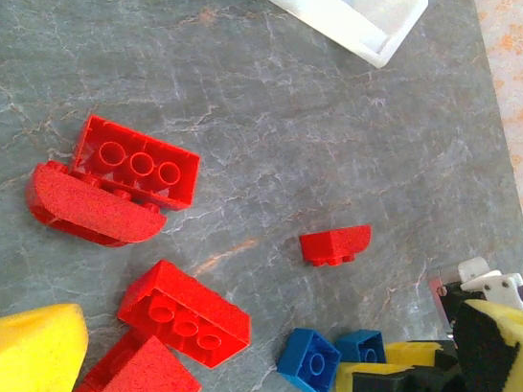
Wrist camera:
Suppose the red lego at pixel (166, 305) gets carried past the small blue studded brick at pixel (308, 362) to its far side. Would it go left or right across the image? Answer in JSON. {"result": "right"}
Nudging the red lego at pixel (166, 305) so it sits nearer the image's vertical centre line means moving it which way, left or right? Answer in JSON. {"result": "right"}
